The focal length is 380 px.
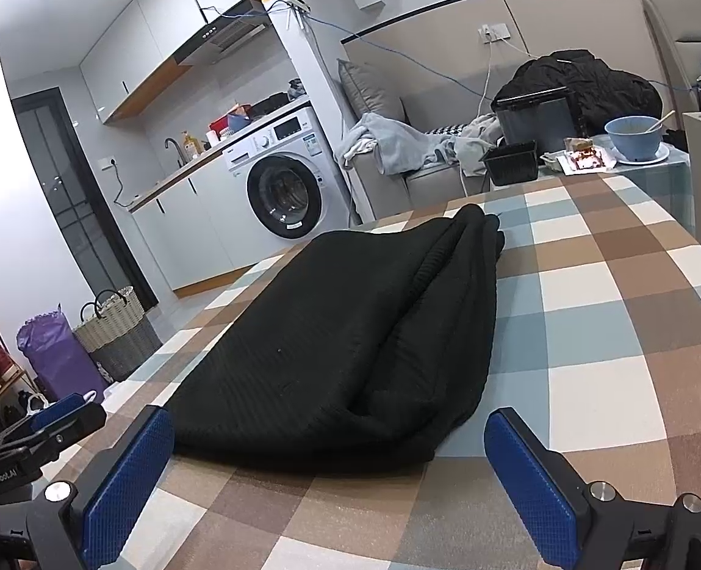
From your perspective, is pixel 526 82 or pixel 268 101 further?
pixel 268 101

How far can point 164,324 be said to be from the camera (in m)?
2.52

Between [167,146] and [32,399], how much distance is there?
2444 mm

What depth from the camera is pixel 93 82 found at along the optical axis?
87.89 inches

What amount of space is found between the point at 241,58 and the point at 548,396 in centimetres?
295.6

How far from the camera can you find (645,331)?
202mm

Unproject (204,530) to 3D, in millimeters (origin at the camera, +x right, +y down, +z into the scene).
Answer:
(-95, 161, 194)

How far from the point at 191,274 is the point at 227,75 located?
1.61m

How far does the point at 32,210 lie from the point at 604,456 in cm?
214.1

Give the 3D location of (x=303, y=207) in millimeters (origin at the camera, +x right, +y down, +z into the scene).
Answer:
(-263, -444, 2093)

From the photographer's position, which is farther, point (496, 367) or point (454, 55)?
point (454, 55)

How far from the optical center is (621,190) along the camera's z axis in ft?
1.41

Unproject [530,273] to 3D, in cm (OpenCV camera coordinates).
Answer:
(17.6, -1.3, 33.6)

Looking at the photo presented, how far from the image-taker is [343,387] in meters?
0.22

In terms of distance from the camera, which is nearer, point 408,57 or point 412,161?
point 412,161

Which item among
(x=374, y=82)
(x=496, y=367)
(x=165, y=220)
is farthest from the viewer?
(x=165, y=220)

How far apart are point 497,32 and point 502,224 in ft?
7.13

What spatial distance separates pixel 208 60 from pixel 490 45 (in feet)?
6.58

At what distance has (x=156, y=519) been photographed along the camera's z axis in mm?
210

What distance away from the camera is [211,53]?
2.24 metres

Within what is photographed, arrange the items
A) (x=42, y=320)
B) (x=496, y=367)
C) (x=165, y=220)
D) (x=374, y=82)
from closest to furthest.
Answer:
1. (x=496, y=367)
2. (x=42, y=320)
3. (x=374, y=82)
4. (x=165, y=220)

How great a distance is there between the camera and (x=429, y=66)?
207.3 cm

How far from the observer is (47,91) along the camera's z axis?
75.66 inches
